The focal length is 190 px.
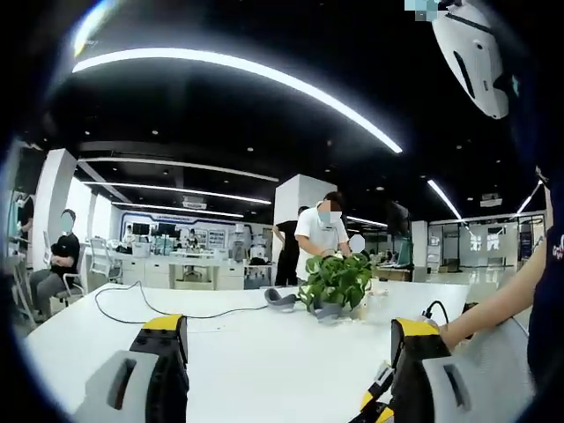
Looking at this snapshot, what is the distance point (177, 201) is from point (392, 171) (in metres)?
5.43

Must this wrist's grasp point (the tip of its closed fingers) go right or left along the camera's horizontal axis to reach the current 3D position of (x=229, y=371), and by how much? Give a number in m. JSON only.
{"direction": "left", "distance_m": 0.144}

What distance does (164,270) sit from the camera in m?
2.05

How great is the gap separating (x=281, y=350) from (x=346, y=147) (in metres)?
2.73

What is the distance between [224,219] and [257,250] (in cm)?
250.2

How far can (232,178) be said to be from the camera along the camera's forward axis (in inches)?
149.94

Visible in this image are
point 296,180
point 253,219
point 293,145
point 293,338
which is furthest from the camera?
point 253,219

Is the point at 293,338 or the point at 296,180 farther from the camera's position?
the point at 296,180

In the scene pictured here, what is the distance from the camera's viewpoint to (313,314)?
761 mm

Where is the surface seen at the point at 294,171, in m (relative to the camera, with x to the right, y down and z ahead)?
(0.046, -1.084, 3.402)

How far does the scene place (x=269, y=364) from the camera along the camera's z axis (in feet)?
1.24

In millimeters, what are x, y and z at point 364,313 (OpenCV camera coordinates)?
(284, 333, 642)

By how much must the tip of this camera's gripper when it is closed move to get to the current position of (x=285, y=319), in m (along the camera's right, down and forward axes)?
(-0.028, 0.328, 0.589)

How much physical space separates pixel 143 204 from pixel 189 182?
2.10 metres

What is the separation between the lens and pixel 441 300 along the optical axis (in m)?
0.77

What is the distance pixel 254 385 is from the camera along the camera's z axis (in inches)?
11.22

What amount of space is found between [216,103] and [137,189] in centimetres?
405.9

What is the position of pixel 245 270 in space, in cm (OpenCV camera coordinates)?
(-73.1, 64.3, 278.8)

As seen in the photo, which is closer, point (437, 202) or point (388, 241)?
point (437, 202)

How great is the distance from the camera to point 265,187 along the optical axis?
14.052 ft

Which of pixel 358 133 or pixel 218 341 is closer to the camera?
pixel 218 341

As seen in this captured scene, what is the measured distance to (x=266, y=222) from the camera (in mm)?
5430

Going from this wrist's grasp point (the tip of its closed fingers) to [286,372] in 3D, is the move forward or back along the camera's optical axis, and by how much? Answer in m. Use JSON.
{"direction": "forward", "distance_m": 0.222}

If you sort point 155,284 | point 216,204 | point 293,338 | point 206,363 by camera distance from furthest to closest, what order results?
point 216,204
point 155,284
point 293,338
point 206,363

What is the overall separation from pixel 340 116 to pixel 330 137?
1.483 ft

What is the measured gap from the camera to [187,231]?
4.72 m

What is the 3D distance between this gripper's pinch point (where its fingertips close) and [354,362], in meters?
0.42
